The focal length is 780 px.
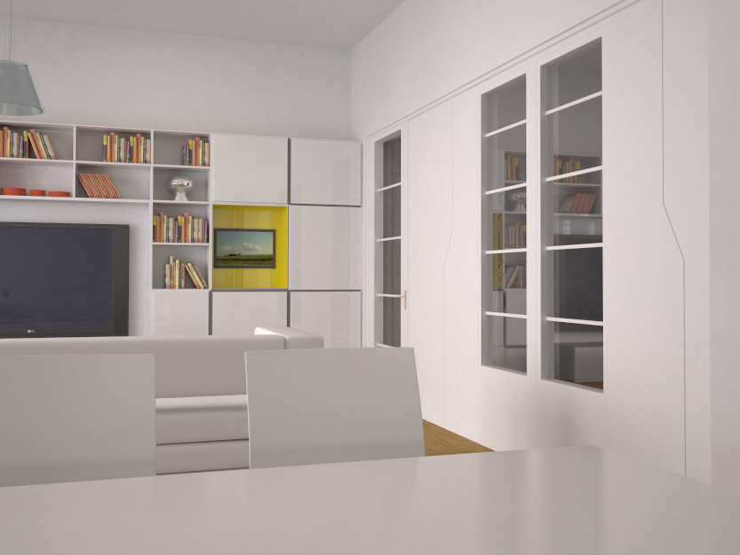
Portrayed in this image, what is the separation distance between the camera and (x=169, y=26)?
24.0 feet

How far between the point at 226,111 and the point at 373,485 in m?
6.66

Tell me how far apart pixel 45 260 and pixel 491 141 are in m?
4.18

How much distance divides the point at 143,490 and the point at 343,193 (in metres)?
6.33

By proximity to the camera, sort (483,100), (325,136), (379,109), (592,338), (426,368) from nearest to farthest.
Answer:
(592,338), (483,100), (426,368), (379,109), (325,136)

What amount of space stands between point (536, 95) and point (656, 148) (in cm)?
116

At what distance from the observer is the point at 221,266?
24.9 feet

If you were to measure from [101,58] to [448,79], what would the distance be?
3497 mm

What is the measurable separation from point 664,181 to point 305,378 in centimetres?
224

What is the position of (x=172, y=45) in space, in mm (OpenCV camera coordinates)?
(-1915, -2254, 7517)

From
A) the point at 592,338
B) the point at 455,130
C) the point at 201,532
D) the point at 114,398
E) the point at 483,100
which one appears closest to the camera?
the point at 201,532

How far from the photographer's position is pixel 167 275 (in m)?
7.18

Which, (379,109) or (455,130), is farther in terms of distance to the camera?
(379,109)

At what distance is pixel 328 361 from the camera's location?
7.02ft

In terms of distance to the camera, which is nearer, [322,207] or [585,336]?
[585,336]

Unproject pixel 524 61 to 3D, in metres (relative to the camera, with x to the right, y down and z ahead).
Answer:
(0.94, -1.32, 4.77)

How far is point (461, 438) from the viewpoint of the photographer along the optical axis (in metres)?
5.53

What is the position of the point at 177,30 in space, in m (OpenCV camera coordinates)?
(-1.85, -2.38, 7.45)

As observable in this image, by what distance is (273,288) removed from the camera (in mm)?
7462

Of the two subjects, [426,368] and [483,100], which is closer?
[483,100]

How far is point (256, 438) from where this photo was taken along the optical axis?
198 cm

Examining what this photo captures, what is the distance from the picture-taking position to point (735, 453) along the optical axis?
299 centimetres

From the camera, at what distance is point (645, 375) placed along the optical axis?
3725 millimetres
